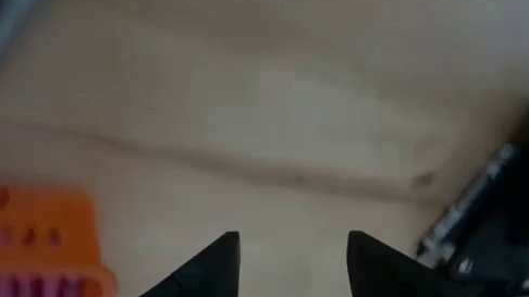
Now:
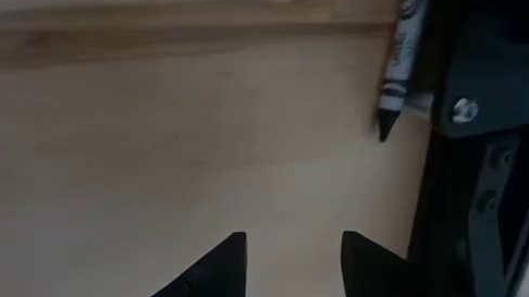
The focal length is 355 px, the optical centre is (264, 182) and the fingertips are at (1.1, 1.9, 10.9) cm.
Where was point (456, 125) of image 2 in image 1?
[458, 273]
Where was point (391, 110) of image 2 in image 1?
[427, 247]
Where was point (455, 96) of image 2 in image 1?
[465, 255]
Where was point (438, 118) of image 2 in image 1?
[451, 265]
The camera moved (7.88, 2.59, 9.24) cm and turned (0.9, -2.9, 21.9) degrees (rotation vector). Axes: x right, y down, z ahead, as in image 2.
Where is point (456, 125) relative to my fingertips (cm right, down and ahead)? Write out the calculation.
In image 1: (458, 273)
Lens distortion: small
Corrected for the turn = (458, 273) rotated by (-0.9, 2.9, -21.9) degrees = (504, 197)
Parallax in y = 197 - 125 = 72 px
Pixels from centre = 197 - 182 = 15 px
Depth = (focal length * move down - pixels from centre * move ahead) / parallax = (355 * 2.59 - 15 * 9.24) / 72 = (919.45 - 138.6) / 72 = 780.85 / 72 = 10.8 cm
Right of the camera = (x - centre x) * depth / focal length = (456 - 264) * 10.8 / 355 = 5.8 cm
Down from the camera = (y - centre y) * depth / focal length = (125 - 182) * 10.8 / 355 = -1.7 cm
Offset = (right, down, depth) - fingertips = (5.8, -1.7, 10.8) - (1.1, 1.9, 10.9) = (4.7, -3.6, -0.1) cm
Is that point where the fingertips would close? no
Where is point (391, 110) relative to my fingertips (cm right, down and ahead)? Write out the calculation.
In image 1: (427, 247)
Lens distortion: small
Corrected for the turn = (427, 247) rotated by (-0.9, 2.9, -21.9) degrees = (463, 184)
Parallax in y = 184 - 110 = 74 px
Pixels from centre = 184 - 182 = 2 px
Depth = (focal length * move down - pixels from centre * move ahead) / parallax = (355 * 2.59 - 2 * 9.24) / 74 = (919.45 - 18.48) / 74 = 900.97 / 74 = 12.2 cm
Right of the camera = (x - centre x) * depth / focal length = (391 - 264) * 12.2 / 355 = 4.4 cm
Down from the camera = (y - centre y) * depth / focal length = (110 - 182) * 12.2 / 355 = -2.5 cm
Offset = (right, down, depth) - fingertips = (4.4, -2.5, 12.2) - (1.1, 1.9, 10.9) = (3.3, -4.4, 1.3) cm
Is that point where the fingertips would close? no
